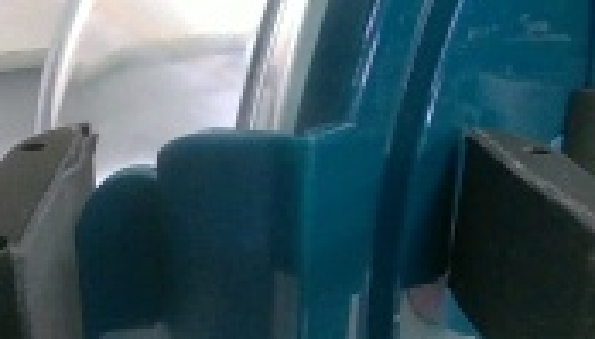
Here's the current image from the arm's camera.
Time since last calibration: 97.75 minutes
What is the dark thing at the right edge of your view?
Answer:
It looks like one of your own gripper's fingers.
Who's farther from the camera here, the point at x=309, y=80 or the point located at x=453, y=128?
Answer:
the point located at x=453, y=128
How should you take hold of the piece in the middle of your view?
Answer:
Line up on both sides of its thick upright section and close gently so it doesn't slip or get scratched.
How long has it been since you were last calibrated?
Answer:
97.75 minutes
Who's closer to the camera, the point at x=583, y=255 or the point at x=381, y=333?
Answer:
the point at x=583, y=255
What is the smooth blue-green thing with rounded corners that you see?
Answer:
Something that looks like molded plastic
